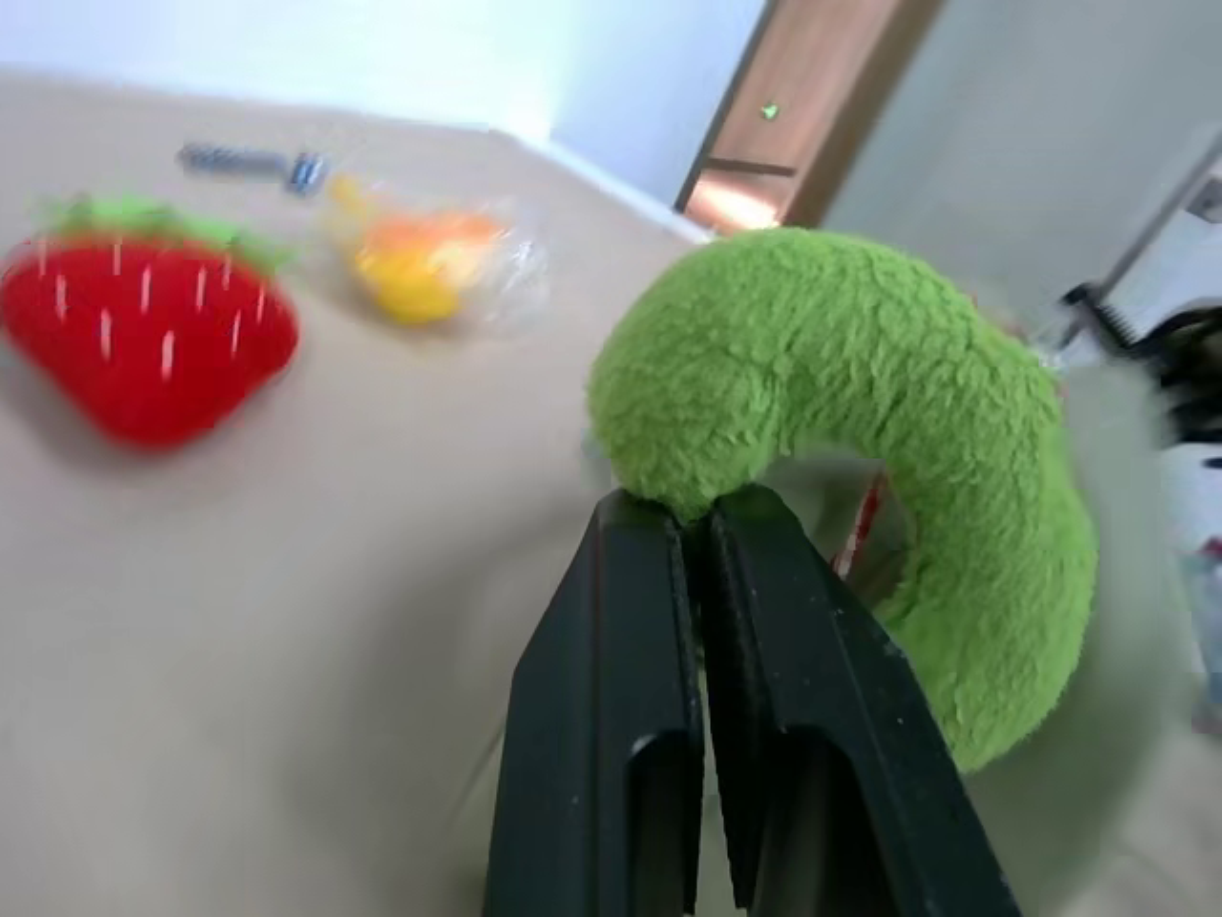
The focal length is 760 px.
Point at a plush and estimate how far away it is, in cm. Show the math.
Pixel: (787, 342)
Opposite edges: (661, 278), (1084, 633)
Size in the image = sqrt((1084 - 661)**2 + (633 - 278)**2) = 552 px
True size ~ 6.4 cm
Distance = focal length * true size / size in the image = 760 * 6.4 / 552 = 8.8 cm
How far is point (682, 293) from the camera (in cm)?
8.5
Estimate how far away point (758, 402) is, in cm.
8.2
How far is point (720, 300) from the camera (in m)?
0.082
